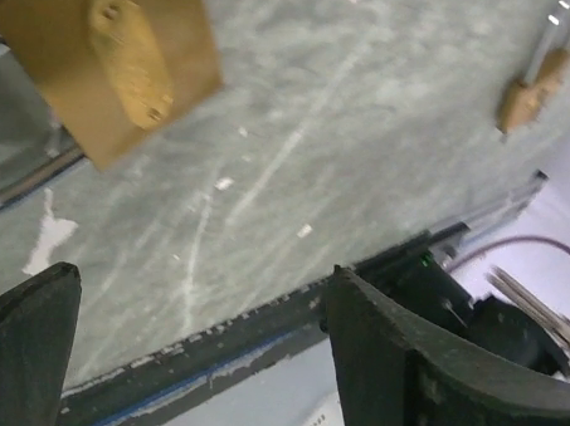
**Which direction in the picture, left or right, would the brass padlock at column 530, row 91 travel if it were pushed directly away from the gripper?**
right

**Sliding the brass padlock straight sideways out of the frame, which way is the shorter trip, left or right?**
right

